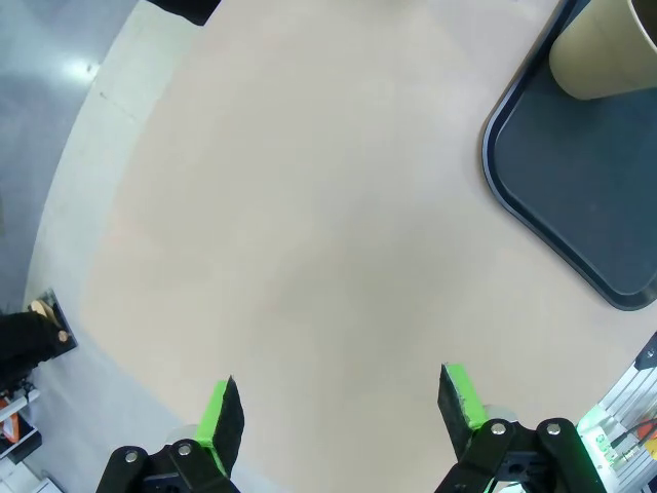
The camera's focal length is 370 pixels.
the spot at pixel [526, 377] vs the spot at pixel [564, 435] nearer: the spot at pixel [564, 435]
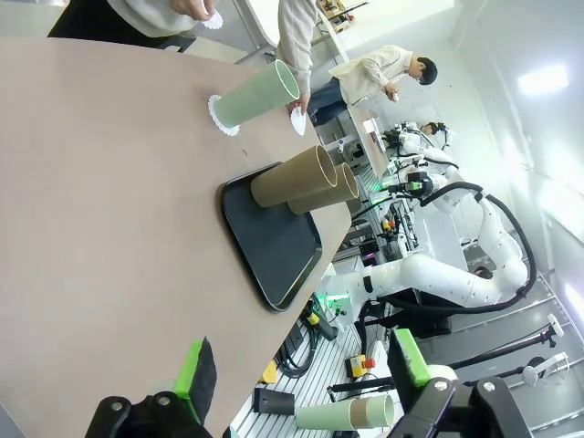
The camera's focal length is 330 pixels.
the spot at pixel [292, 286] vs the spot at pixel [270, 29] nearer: the spot at pixel [292, 286]
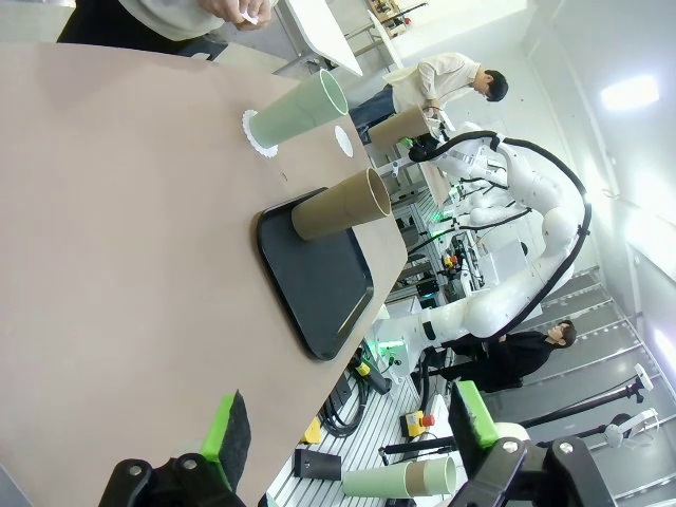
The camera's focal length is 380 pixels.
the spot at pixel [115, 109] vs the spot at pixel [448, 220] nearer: the spot at pixel [115, 109]
